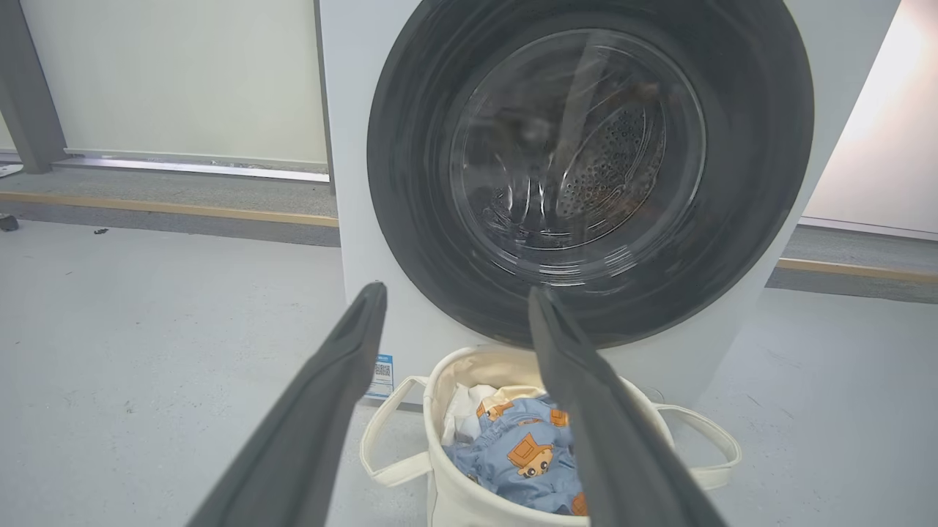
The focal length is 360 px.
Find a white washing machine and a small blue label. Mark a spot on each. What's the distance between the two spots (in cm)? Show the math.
White washing machine: at (584, 141), depth ≈ 45.9 cm
Small blue label: at (385, 374), depth ≈ 63.8 cm
Gap in the image plane ≈ 46.1 cm
Depth gap = 63.8 − 45.9 = 17.9 cm
Straight-line distance = √(gap in the image plane² + depth gap²) = √(46.1² + 17.9²) = 49.5 cm
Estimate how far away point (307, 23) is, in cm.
121.1
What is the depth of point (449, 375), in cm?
54.2
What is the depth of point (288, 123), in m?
1.405
